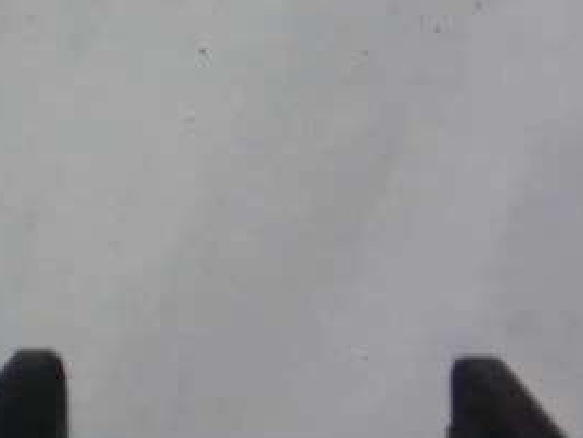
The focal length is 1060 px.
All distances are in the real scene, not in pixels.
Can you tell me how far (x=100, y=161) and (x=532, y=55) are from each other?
93 mm

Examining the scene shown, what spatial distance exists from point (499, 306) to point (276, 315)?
41mm

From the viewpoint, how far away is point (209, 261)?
0.682ft

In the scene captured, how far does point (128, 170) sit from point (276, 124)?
0.114ft

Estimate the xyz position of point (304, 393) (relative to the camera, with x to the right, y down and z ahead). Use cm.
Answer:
(0.2, 3.0, 19.2)

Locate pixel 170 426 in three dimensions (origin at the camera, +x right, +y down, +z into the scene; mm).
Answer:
(-22, 38, 205)

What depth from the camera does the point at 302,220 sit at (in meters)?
0.20

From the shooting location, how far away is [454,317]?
18.2 centimetres

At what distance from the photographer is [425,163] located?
7.47 inches

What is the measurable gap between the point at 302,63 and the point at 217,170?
0.03 meters

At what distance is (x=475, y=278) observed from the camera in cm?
18.1

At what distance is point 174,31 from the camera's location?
227 mm

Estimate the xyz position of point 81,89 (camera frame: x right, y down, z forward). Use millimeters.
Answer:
(-46, -28, 236)

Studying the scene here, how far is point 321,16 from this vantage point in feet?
0.69

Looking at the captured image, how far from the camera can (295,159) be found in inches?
8.02

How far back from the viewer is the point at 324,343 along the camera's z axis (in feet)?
0.63

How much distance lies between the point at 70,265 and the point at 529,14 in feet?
0.34

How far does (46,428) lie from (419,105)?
0.11 m
